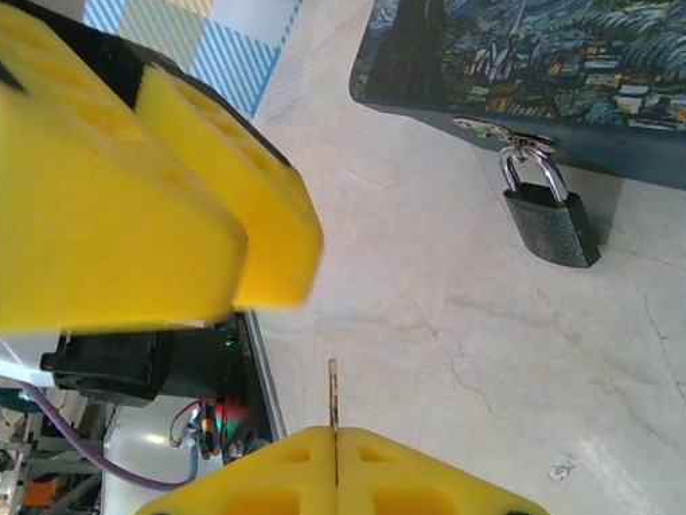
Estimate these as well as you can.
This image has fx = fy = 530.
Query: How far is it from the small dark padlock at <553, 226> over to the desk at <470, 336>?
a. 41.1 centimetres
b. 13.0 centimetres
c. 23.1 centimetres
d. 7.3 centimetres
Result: d
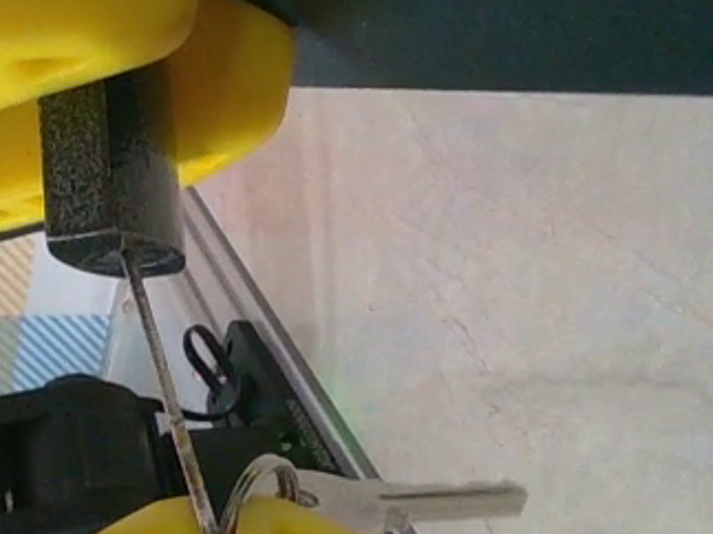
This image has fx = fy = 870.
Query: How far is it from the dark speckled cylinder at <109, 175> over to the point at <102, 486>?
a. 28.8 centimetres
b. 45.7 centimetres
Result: a
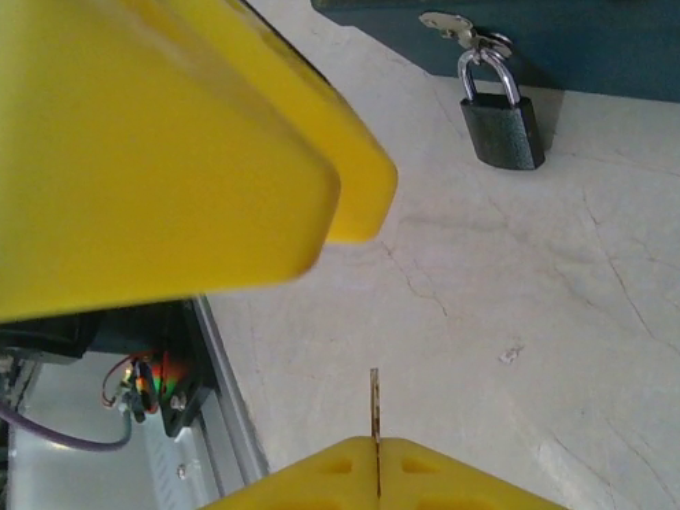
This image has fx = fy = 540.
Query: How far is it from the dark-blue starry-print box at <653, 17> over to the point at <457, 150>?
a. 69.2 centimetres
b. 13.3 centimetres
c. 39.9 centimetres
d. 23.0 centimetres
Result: b
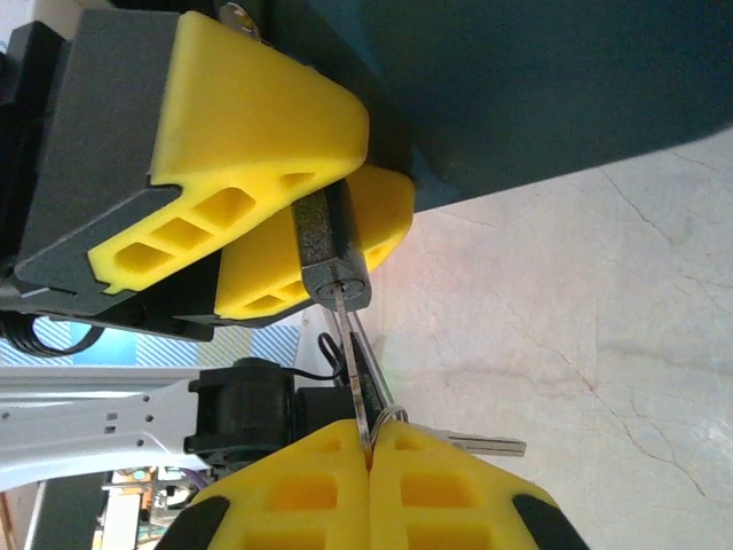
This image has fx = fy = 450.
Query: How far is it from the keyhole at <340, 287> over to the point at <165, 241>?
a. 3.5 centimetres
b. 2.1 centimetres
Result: a
